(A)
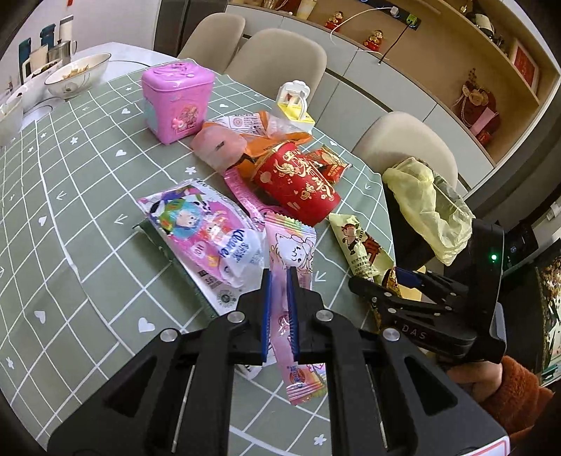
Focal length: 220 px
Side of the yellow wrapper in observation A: right.
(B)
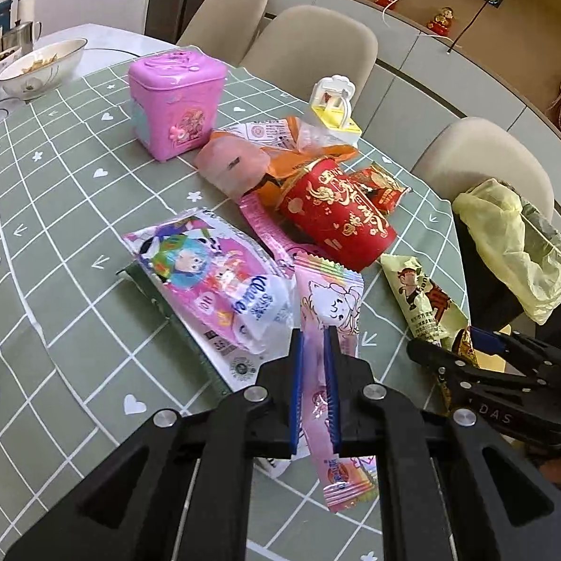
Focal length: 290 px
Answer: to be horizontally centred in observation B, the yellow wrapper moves left.
